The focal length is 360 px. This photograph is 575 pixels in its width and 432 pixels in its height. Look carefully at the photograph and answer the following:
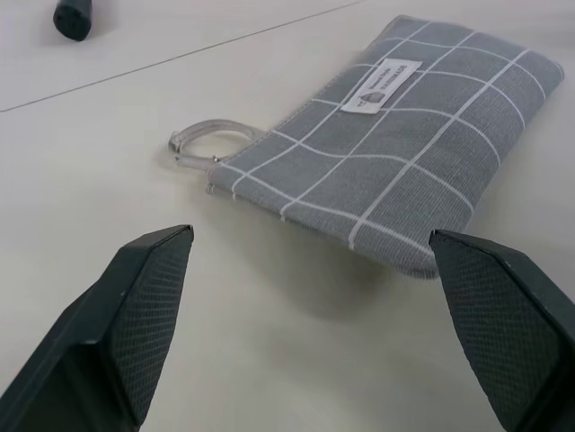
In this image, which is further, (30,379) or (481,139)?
(481,139)

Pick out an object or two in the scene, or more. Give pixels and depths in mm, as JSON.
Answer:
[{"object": "small white label", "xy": [382, 86], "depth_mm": 217}, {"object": "loop strap", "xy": [205, 140], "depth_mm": 227}]

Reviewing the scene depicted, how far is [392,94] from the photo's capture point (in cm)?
20.9

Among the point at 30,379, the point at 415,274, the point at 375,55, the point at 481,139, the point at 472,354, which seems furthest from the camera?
the point at 375,55

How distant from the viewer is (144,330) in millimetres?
68

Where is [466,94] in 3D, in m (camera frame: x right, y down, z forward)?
(0.099, -0.068, 0.194)

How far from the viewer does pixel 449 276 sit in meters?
0.093

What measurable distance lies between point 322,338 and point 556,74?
0.232 m

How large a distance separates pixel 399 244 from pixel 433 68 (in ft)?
0.466

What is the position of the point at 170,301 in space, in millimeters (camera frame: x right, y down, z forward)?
(-28, 20, 84)

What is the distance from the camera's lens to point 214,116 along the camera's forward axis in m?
0.243

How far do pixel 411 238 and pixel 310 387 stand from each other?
6.5 centimetres

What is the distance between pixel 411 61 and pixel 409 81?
0.025 metres

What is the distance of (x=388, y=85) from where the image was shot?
21.6 centimetres

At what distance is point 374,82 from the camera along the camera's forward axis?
0.222 m

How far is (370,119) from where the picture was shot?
7.79 inches

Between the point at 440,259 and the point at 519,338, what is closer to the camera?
the point at 519,338

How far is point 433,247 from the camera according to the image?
105 mm
